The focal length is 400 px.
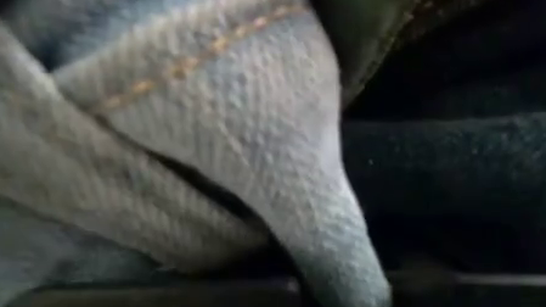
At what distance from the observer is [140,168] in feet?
0.209

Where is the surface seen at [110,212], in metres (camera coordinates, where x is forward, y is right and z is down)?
(0.065, -0.027, 0.010)

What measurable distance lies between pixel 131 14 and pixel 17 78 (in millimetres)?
19

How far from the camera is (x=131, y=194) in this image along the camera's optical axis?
65 millimetres

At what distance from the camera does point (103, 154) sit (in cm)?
6.1

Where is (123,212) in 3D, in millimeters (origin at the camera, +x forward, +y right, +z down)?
(65, -25, 10)

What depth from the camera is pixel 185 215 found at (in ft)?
0.220

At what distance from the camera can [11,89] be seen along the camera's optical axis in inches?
2.21

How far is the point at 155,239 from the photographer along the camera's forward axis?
68 mm

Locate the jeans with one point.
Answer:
[335, 247]

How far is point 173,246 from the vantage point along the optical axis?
6.9 cm

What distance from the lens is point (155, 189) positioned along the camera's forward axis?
2.56 inches
